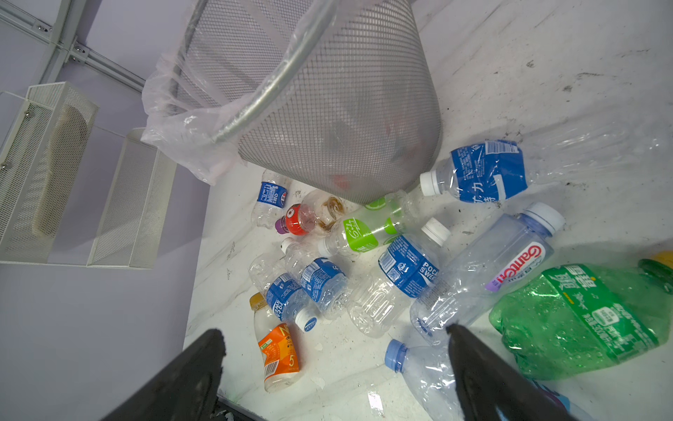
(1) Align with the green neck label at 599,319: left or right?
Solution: Right.
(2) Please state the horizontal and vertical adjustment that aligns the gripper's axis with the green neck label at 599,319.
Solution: 225 mm to the right, 82 mm down.
